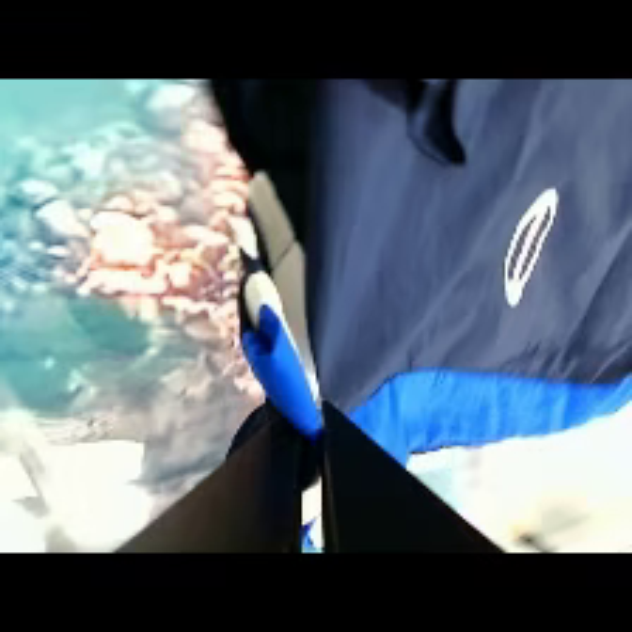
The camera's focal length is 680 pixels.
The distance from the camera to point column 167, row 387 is 0.205 meters.
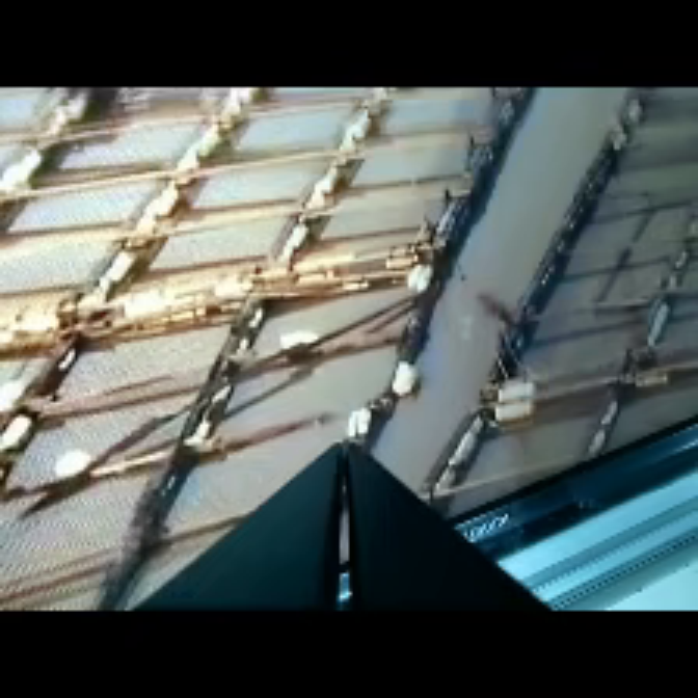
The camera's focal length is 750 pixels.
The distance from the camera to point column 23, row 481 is 0.270 meters.
